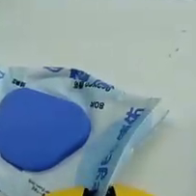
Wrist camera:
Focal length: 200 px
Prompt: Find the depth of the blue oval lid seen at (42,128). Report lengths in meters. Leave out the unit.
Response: 0.165

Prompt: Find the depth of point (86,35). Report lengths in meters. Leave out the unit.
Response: 0.239

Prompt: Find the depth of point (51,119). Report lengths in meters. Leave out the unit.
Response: 0.168

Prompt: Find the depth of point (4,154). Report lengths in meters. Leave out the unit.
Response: 0.161

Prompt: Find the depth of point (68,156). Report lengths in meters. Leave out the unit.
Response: 0.148

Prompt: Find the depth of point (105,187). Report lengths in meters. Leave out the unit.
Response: 0.113

